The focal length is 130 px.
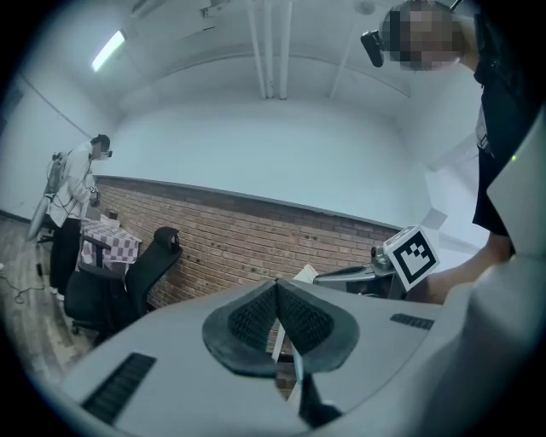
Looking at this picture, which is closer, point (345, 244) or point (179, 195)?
point (345, 244)

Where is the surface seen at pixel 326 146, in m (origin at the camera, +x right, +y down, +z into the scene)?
(0.499, -0.681, 1.100)

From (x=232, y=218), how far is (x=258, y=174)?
0.442 m

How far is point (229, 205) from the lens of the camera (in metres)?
1.127

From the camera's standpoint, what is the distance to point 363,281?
0.158 m

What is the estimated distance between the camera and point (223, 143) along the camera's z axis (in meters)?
1.120

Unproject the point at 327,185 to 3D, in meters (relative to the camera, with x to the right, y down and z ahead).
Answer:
(0.439, -0.263, 1.012)

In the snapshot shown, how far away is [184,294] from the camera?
3.112ft

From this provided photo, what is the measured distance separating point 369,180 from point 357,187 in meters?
0.184

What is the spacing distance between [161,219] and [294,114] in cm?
183.1

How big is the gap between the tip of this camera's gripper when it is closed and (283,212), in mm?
1005

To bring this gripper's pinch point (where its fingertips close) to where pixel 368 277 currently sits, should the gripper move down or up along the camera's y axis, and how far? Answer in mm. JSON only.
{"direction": "down", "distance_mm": 36}

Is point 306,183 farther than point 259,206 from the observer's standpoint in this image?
No

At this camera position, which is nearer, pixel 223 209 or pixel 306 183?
pixel 306 183

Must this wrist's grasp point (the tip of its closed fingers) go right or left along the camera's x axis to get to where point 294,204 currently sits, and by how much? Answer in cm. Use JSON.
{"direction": "right", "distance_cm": 15.2}

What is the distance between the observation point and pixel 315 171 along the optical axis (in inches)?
40.96

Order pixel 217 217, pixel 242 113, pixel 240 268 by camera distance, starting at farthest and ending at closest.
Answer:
pixel 242 113 > pixel 217 217 > pixel 240 268

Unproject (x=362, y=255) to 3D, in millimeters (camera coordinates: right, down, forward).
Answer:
(792, 348, 1010)

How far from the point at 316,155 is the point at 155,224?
1.774 meters

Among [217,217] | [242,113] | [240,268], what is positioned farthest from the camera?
[242,113]

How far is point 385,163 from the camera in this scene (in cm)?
106.7

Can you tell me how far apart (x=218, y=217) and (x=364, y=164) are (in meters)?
1.476

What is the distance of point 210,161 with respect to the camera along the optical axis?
3.535 feet

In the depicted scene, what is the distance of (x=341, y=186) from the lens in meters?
1.010

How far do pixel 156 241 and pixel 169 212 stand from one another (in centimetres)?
36.5

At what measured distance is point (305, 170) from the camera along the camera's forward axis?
1043 millimetres

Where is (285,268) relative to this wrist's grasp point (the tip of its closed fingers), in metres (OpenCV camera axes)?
(0.081, 0.364, 0.895)
